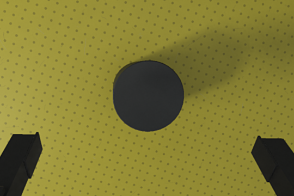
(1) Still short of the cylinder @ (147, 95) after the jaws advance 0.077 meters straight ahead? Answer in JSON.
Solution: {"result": false}
